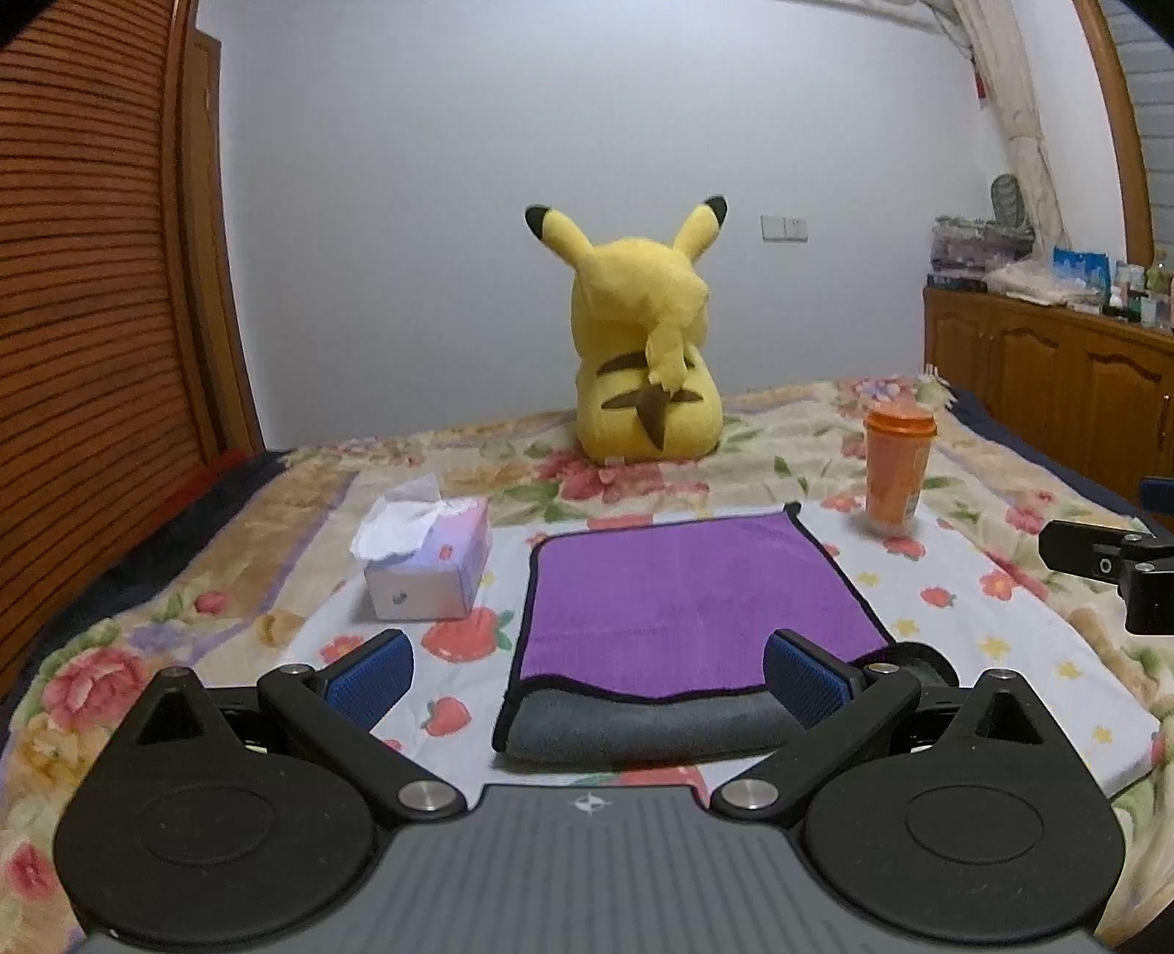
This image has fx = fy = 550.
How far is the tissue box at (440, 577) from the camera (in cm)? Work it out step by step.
Physical size: about 7.4 cm
Edges: (424, 542), (458, 617)
Apparent size = sqrt((458 - 424)^2 + (617 - 542)^2) = 82 px
Depth = focal length * physical size / apparent size = 550 * 7.4 / 82 = 49.6 cm
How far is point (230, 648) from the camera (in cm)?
43.9
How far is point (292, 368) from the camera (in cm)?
173.4
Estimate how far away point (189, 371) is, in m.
0.75
